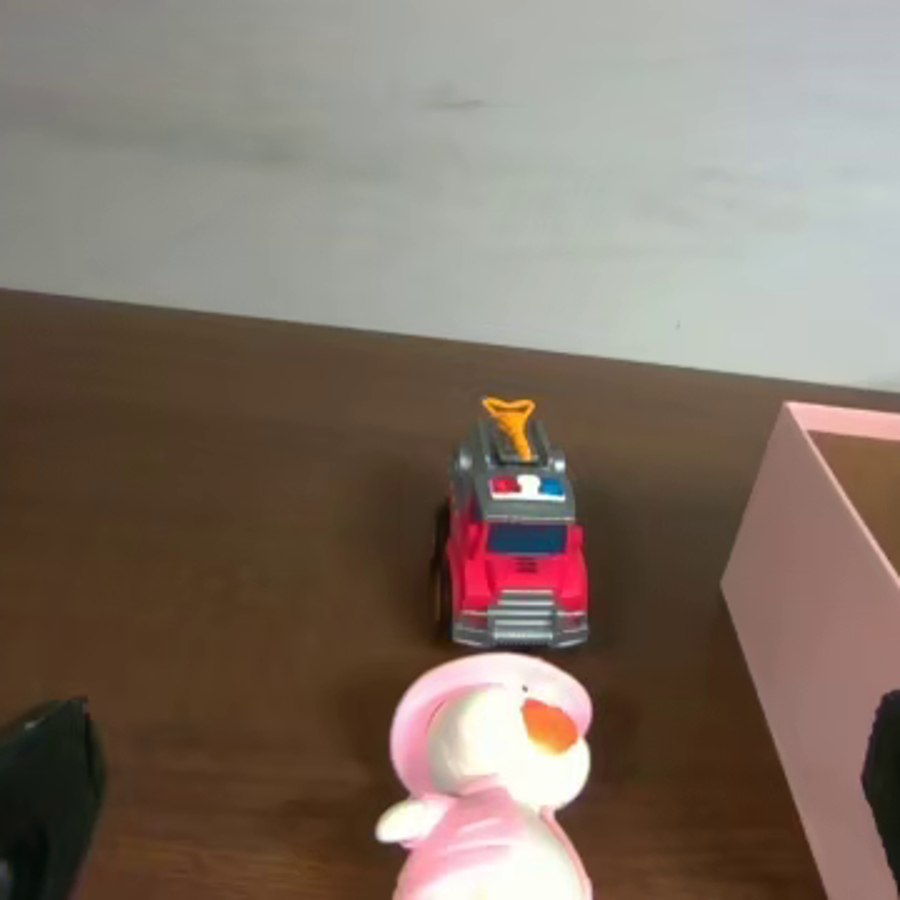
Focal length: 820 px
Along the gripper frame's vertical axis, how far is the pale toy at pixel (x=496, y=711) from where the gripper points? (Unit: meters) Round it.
0.11 meters down
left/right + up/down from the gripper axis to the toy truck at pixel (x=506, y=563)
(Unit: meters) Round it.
0.01 meters right, 0.11 meters down
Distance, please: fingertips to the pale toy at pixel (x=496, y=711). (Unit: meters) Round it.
0.16 meters
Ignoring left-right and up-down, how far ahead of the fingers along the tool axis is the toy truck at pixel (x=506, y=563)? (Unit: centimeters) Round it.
20 centimeters
